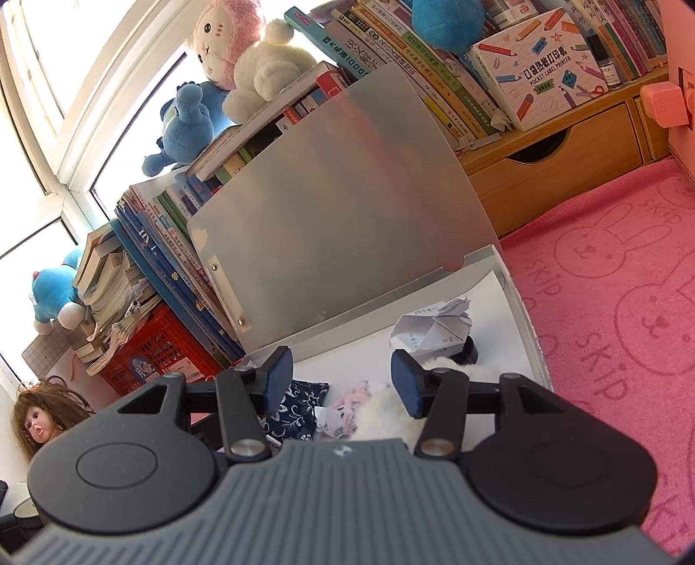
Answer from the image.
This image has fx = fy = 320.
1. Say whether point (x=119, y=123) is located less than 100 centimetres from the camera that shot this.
yes
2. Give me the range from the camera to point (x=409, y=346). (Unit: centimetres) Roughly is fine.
19
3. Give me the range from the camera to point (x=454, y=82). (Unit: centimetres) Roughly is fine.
29
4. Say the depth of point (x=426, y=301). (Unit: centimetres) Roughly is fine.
27
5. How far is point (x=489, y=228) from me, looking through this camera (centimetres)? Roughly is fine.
25
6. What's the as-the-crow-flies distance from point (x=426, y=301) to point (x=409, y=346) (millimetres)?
86
